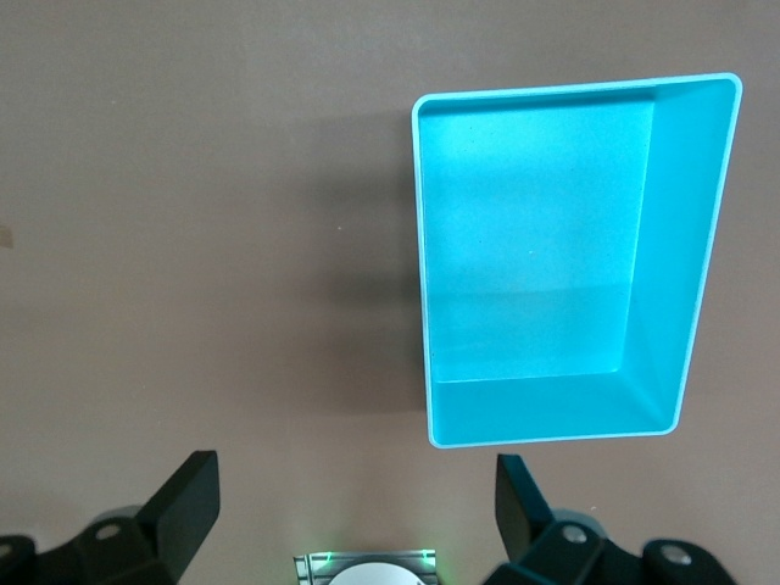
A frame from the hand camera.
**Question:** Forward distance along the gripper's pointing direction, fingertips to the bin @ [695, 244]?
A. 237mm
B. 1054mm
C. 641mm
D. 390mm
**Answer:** A. 237mm

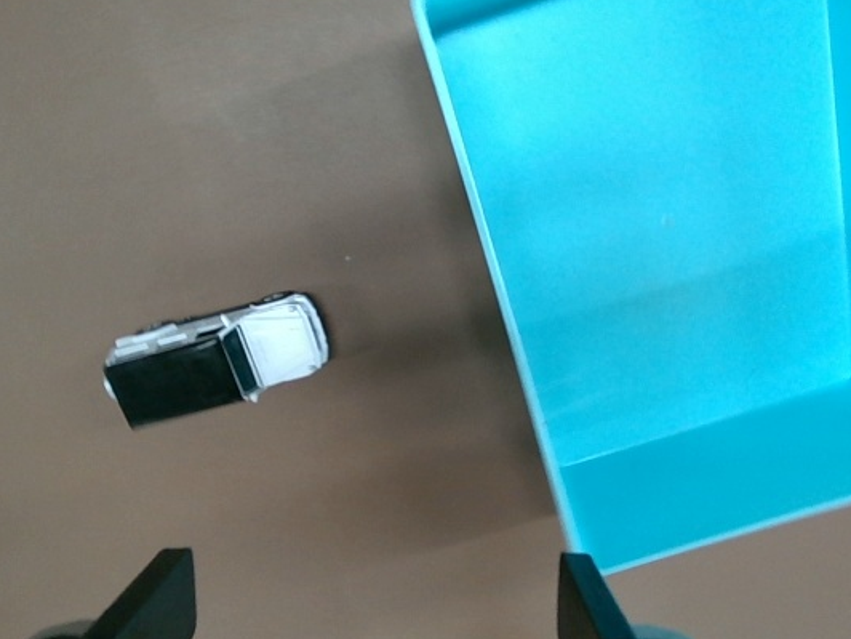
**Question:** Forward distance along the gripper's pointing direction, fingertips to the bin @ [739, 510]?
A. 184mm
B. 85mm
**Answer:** A. 184mm

